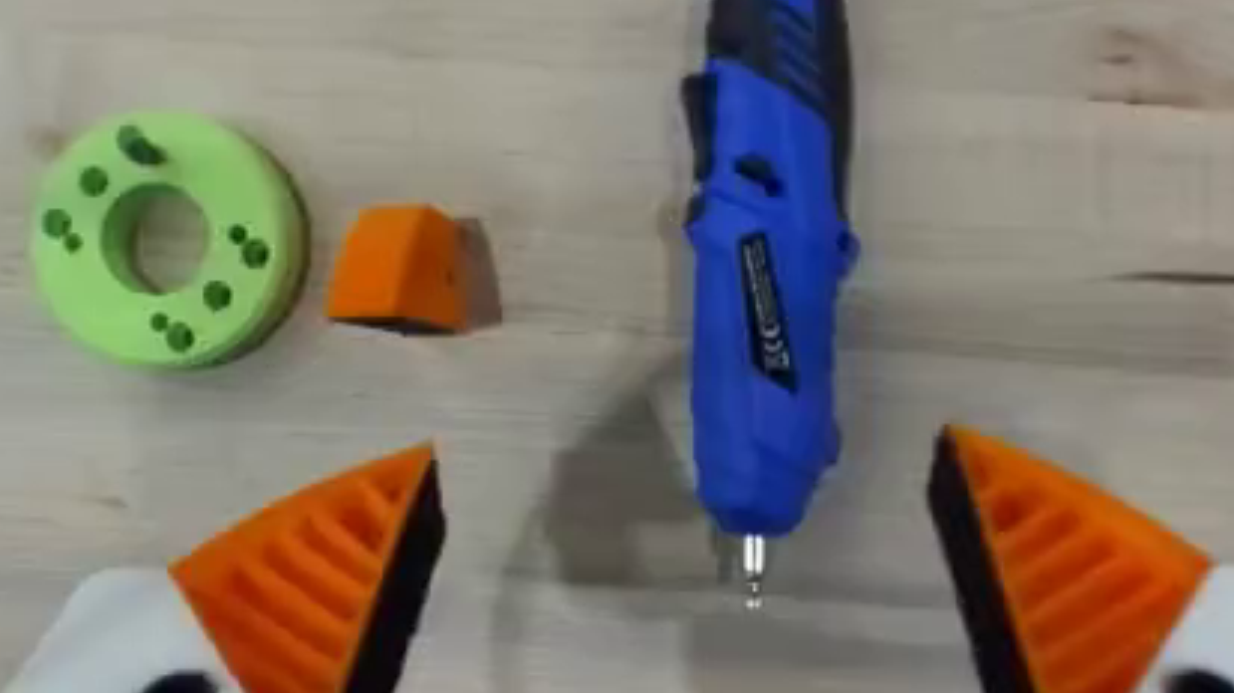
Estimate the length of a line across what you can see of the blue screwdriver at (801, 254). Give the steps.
Actual size ≈ 5.3 cm
Opposite edges: (698, 258), (857, 252)
Size in pixels = √((857 − 698)² + (258 − 252)²) = 159 px
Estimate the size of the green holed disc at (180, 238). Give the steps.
Actual size ≈ 9.1 cm
Opposite edges: (31, 238), (303, 238)
Size in pixels = 303 − 31 = 272 px
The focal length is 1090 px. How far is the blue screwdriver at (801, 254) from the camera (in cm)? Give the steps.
Distance from the camera = focal length × actual size / size in pixels = 1090 × 5.3 / 159 = 36.3 cm
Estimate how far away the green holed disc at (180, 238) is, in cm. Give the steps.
Distance from the camera = focal length × actual size / size in pixels = 1090 × 9.1 / 272 = 36.5 cm
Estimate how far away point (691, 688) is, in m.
0.387
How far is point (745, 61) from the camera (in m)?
0.347
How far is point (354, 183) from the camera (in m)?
0.388
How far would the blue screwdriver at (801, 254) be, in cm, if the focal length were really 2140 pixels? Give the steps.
Distance from the camera = focal length × actual size / size in pixels = 2140 × 5.3 / 159 = 71.3 cm
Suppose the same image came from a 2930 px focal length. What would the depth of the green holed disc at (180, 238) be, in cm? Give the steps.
Distance from the camera = focal length × actual size / size in pixels = 2930 × 9.1 / 272 = 98.0 cm
